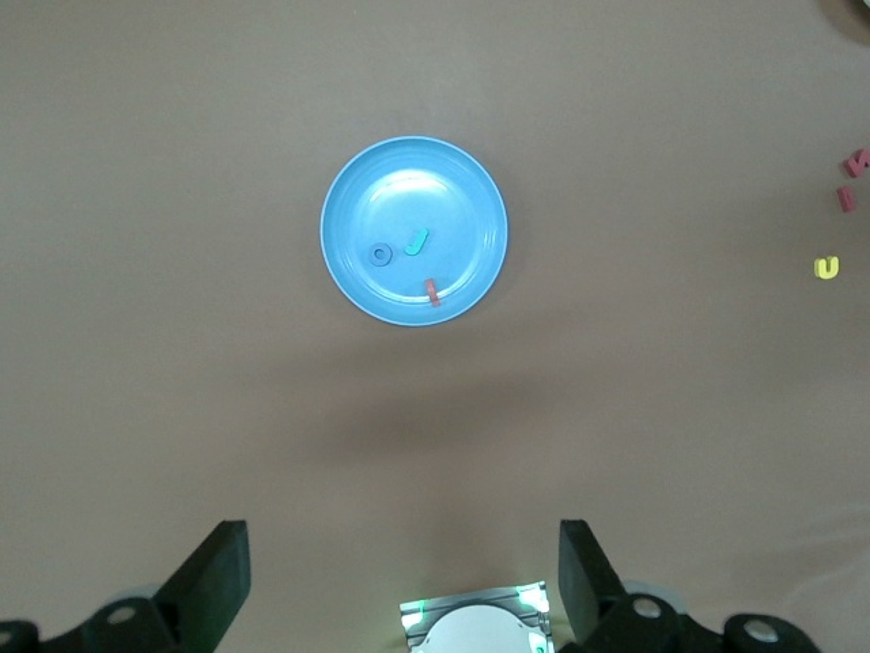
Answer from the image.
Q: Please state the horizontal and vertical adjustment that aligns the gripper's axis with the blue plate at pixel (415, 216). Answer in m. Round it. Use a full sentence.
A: The in-plane displacement from the gripper axis to the blue plate at pixel (415, 216) amounts to 0.02 m to the left and 0.15 m up.
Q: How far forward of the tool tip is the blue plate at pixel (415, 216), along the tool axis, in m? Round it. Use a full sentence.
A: Depth-wise, along the approach, the blue plate at pixel (415, 216) lies in front of the fingers by 0.42 m.
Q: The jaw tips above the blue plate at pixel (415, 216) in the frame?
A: No.
